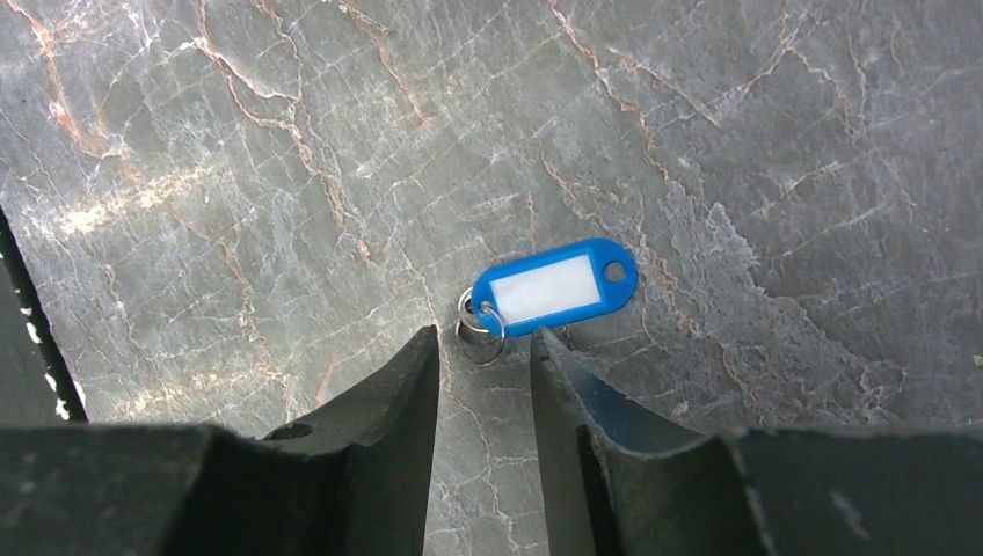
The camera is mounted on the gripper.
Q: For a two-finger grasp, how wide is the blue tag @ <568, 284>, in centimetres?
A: About 2.2 centimetres.
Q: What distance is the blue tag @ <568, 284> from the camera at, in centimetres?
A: It's about 14.5 centimetres away.
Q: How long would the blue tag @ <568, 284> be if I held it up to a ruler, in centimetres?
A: It comes to about 4.9 centimetres.
